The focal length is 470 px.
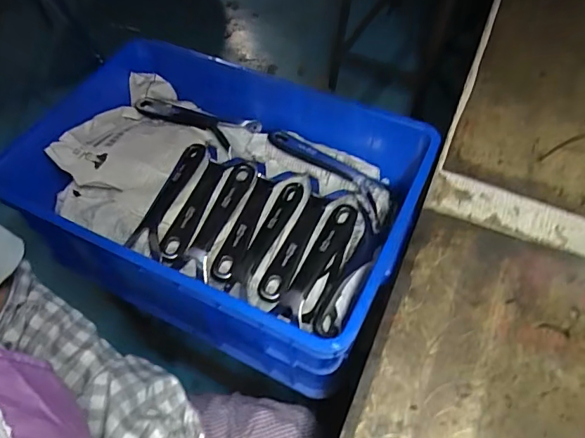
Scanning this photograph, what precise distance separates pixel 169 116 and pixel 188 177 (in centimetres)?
15.2

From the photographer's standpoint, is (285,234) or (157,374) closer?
(157,374)

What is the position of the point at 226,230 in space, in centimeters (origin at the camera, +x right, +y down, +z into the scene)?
(-9.3, 1.6, 66.0)

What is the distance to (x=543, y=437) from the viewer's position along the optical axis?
40.0 cm

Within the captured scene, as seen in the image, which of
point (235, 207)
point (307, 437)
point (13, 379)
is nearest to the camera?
point (13, 379)

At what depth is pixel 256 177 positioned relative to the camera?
0.698 metres

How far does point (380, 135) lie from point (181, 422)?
485mm

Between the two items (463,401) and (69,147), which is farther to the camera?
(69,147)

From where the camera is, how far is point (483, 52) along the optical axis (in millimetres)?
692

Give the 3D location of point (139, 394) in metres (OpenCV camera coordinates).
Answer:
(-0.122, 0.140, 0.374)

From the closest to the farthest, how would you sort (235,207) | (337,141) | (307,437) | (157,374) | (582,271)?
(157,374), (582,271), (307,437), (235,207), (337,141)

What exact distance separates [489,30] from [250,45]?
4.157 feet

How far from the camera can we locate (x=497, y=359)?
436 mm

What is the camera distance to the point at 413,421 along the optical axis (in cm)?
40.7

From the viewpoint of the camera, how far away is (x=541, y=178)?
1.799 ft

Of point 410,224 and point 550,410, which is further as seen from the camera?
point 410,224

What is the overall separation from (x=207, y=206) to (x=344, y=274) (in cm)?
21.6

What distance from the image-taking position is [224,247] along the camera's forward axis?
0.629 m

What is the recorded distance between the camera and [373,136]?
0.702m

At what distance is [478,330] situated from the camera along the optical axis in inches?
17.68

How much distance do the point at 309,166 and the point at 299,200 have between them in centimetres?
8.9

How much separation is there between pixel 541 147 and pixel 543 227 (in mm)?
118

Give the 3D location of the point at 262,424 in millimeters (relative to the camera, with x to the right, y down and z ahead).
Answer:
(-38, 257, 593)
